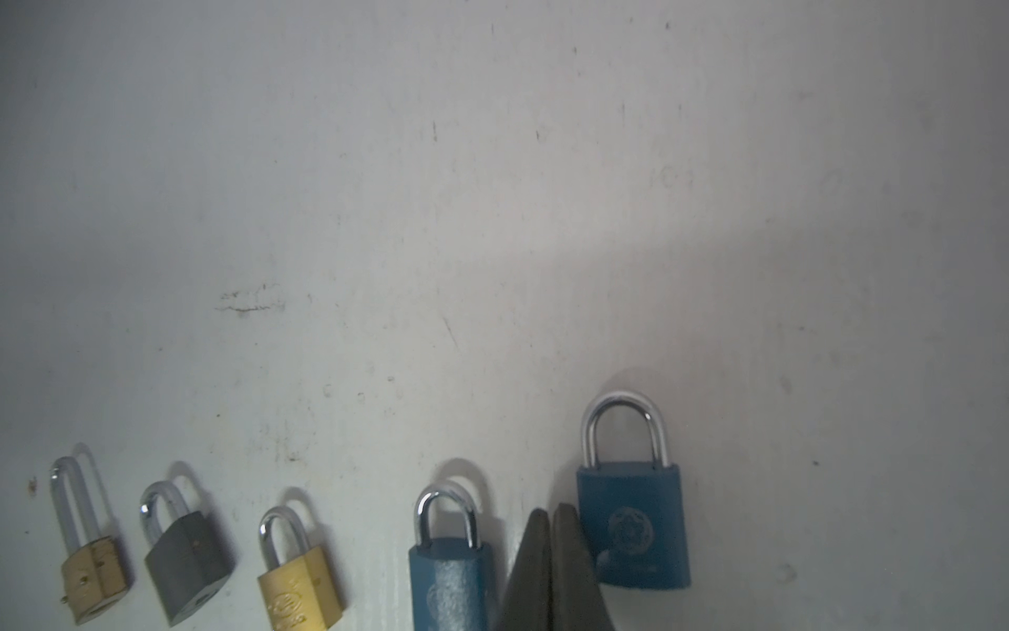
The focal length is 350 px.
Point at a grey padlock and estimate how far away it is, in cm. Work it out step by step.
Location: (187, 561)
Endpoints: (156, 482), (203, 604)
Size in the image = sqrt((203 - 156)**2 + (604 - 482)**2) = 131 px
Real size ~ 5.2 cm
Distance from the camera = focal length * real size / size in the image = 350 * 5.2 / 131 = 13.9 cm
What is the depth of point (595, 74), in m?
0.098
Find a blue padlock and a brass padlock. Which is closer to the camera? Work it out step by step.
Blue padlock: pixel (628, 494), depth ~ 8.5 cm
Brass padlock: pixel (299, 592), depth ~ 11.8 cm
Comparison: 8.5 < 11.8
Closer: blue padlock
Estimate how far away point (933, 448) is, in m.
0.074
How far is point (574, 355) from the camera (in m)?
0.098
